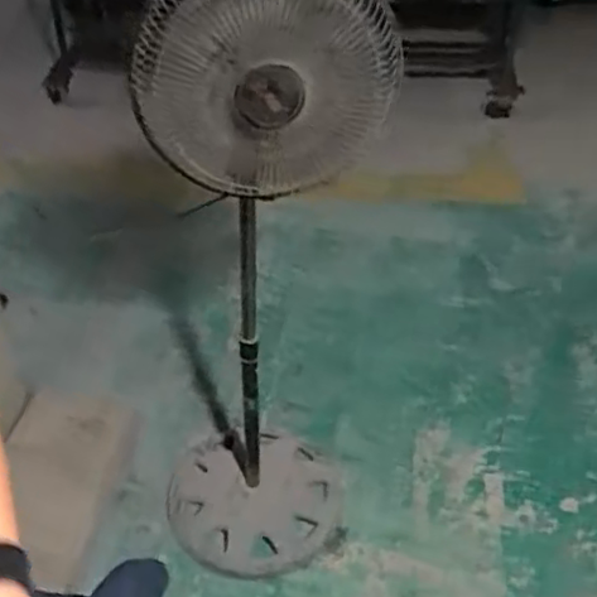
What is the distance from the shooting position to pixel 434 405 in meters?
1.549

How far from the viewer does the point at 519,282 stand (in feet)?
6.060

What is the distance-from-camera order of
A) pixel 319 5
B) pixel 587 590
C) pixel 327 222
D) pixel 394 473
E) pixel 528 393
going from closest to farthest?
pixel 319 5
pixel 587 590
pixel 394 473
pixel 528 393
pixel 327 222

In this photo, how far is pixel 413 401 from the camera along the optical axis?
5.096 feet

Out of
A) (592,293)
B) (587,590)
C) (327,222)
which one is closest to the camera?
(587,590)

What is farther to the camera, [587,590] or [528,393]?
[528,393]

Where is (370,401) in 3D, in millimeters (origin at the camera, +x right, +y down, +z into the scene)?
(142, 205, 1541)

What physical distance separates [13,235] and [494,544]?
1.580 meters

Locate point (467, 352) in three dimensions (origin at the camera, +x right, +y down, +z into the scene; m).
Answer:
(0.365, 0.116, 1.676)

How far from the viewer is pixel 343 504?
136.1 cm

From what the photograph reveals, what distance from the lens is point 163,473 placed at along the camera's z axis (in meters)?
1.404

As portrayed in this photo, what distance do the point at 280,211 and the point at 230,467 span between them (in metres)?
0.852

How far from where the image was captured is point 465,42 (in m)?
2.632

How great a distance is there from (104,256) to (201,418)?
2.815ft

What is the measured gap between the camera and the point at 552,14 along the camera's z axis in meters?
2.664

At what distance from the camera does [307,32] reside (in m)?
0.737

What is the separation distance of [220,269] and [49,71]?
127.6 cm

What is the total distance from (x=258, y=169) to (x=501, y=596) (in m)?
0.841

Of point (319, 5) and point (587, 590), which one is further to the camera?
point (587, 590)

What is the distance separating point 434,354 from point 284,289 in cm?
37.6

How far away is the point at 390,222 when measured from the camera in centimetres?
198.6

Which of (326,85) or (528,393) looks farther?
(528,393)

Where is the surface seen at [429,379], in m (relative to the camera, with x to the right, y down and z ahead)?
(0.272, 0.167, 1.611)
